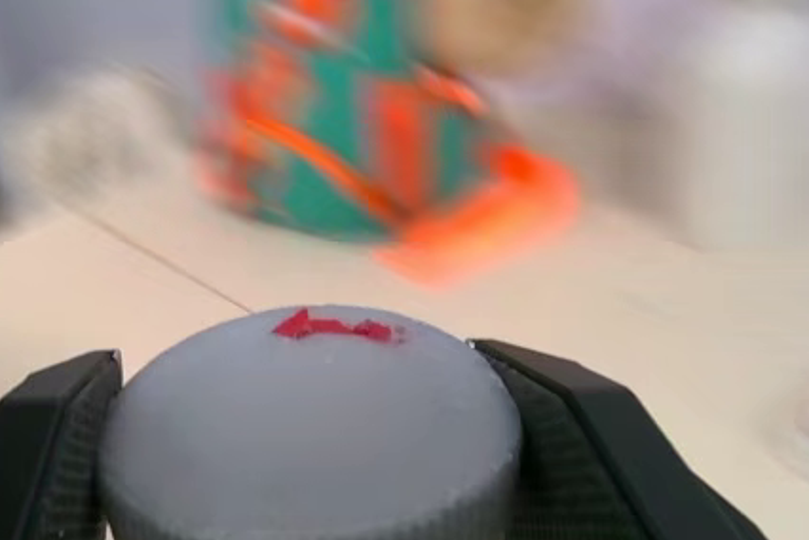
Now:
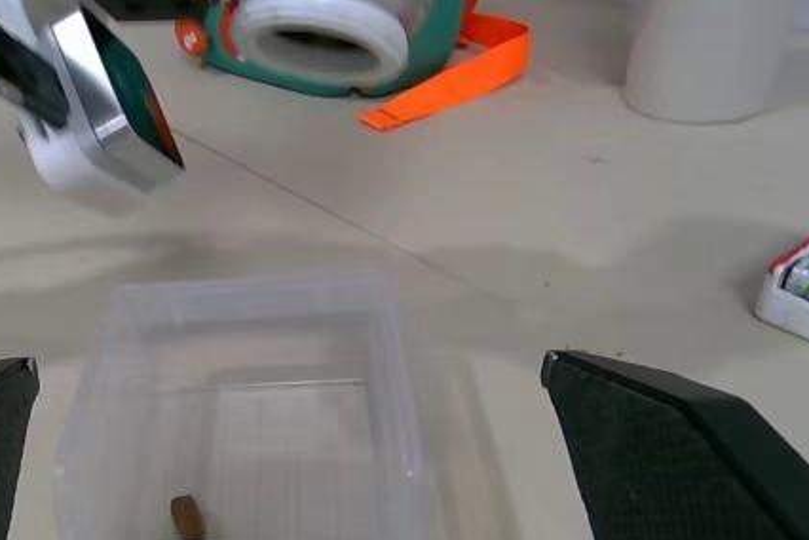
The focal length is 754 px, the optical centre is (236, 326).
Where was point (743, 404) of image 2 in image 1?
on the gripper
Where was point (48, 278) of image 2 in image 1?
hidden
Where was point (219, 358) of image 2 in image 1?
out of view
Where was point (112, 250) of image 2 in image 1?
hidden
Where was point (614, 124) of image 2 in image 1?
[663, 260]
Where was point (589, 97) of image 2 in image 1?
[636, 231]
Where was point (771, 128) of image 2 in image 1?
out of view
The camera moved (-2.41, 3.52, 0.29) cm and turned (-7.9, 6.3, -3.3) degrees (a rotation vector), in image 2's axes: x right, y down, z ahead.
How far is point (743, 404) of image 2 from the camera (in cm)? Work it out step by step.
Match in image 1: it moves with the camera, so can't triangulate
Estimated depth ≈ 7.5 cm
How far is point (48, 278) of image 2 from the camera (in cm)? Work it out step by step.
Match in image 1: hidden, so can't triangulate
Estimated depth ≈ 38.4 cm
